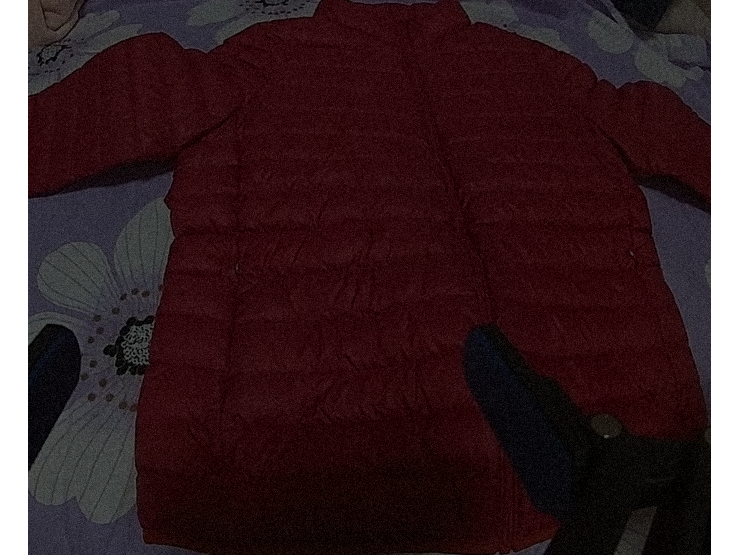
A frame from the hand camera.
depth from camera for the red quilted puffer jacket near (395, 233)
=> 27.9 cm.
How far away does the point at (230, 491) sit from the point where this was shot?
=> 20.4 cm.
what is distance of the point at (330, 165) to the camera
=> 31.2 cm.
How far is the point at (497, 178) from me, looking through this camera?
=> 31.8 cm.
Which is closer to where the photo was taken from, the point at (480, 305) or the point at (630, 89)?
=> The point at (480, 305).
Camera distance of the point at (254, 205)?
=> 29.0 cm.
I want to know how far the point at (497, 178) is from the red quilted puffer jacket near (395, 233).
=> 9.7 cm.
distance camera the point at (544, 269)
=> 28.0 cm.
